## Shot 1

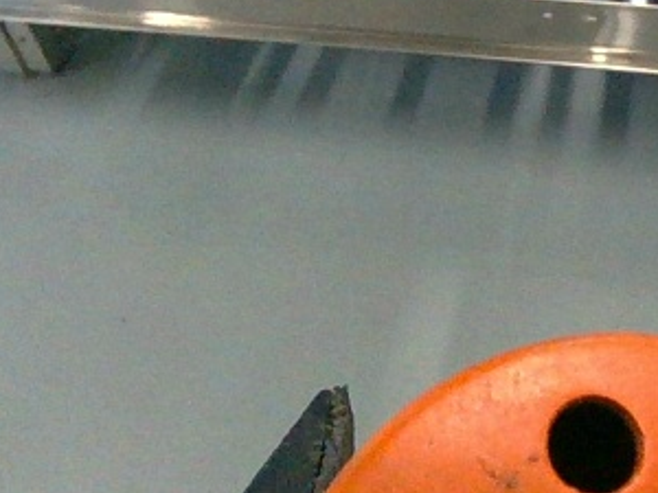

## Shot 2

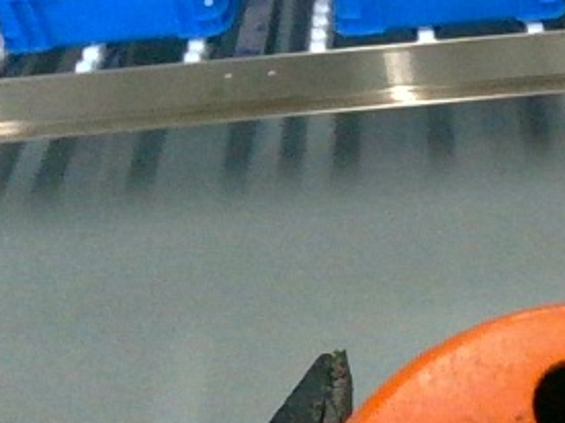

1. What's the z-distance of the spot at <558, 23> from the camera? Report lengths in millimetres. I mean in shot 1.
Seen from the camera, the spot at <558, 23> lies at a depth of 1088 millimeters.
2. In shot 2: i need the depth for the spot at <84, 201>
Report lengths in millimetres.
The depth of the spot at <84, 201> is 1509 millimeters.
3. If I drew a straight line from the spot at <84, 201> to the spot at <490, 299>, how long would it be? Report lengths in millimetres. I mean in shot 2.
The distance from the spot at <84, 201> to the spot at <490, 299> is 730 millimeters.
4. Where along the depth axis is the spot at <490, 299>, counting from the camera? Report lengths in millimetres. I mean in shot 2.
The spot at <490, 299> is at a depth of 1185 millimeters.
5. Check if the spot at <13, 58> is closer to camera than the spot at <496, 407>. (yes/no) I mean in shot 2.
no
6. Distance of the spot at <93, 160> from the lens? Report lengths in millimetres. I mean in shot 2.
The camera is separated from the spot at <93, 160> by 1578 millimeters.
